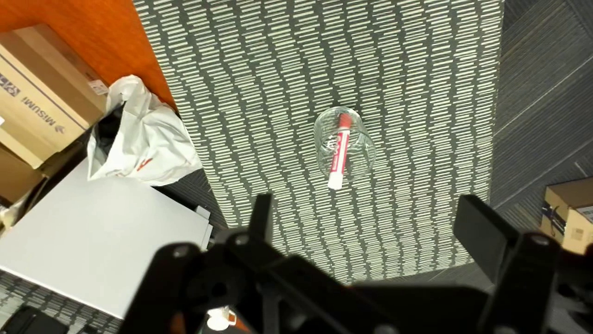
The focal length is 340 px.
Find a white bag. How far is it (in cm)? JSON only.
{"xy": [153, 143], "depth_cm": 96.4}
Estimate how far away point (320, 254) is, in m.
0.67
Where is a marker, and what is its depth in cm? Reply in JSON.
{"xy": [340, 147], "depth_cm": 48.8}
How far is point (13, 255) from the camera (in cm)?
73.5
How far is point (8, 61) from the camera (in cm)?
80.0
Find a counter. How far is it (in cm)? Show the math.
Location: (417, 93)
Opposite edges: (193, 141), (491, 141)
Span in the image = 491 − 193 = 298 px
True span ≈ 48.0 cm
Depth = focal length × true span / span in the image = 340 × 48.0 / 298 = 54.8 cm
